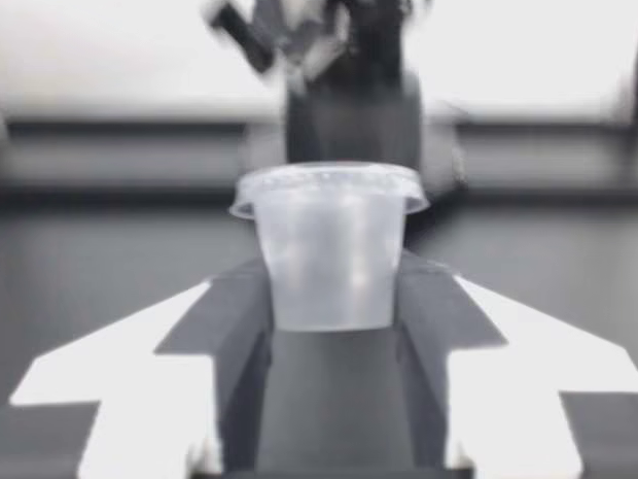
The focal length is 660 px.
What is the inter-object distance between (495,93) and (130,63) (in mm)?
474

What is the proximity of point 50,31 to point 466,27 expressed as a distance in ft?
1.69

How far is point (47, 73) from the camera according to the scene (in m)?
0.84

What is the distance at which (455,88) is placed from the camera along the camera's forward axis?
85.0 centimetres

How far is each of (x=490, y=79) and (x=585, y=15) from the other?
13.3cm

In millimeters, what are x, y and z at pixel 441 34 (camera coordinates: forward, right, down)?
(825, 156, -260)

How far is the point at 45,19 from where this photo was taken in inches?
32.00

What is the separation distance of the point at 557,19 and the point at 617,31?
0.243 feet

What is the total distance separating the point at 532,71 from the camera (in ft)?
2.71

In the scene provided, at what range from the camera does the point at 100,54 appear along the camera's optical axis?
0.84 m

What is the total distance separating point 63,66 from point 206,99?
0.18m

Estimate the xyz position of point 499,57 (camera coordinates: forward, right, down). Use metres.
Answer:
(0.826, 0.229, -0.232)

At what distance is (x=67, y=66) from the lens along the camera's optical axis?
2.771 ft

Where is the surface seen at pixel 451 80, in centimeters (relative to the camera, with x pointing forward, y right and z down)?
(84.8, 17.2, -20.6)

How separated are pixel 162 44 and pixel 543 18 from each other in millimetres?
480

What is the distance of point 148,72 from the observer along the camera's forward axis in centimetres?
86.2

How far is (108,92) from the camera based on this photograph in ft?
2.84

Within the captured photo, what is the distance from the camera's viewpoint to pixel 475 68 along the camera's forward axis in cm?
83.7
